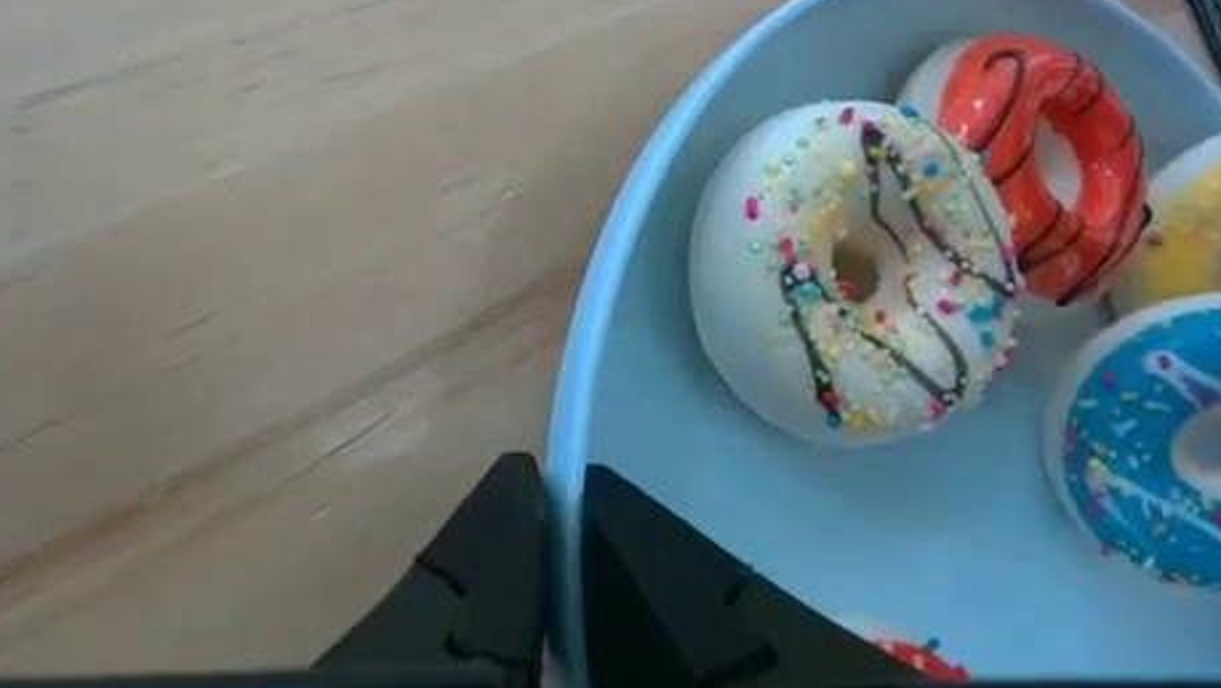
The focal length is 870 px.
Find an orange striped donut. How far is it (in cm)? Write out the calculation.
Location: (998, 84)
Edges: (972, 40), (1120, 262)
Span in pixels = √((1120 - 972)² + (262 - 40)²) = 267 px
True span ≈ 4.1 cm
Depth = focal length × true span / span in pixels = 870 × 4.1 / 267 = 13.4 cm
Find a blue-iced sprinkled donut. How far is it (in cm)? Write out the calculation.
Location: (1187, 436)
Edges: (1189, 300), (1189, 582)
Span in pixels = 582 - 300 = 282 px
True span ≈ 4.5 cm
Depth = focal length × true span / span in pixels = 870 × 4.5 / 282 = 13.9 cm
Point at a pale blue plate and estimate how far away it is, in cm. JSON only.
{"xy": [915, 534], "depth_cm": 13.7}
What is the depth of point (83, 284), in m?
0.103
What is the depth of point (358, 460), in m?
0.114
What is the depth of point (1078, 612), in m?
0.145
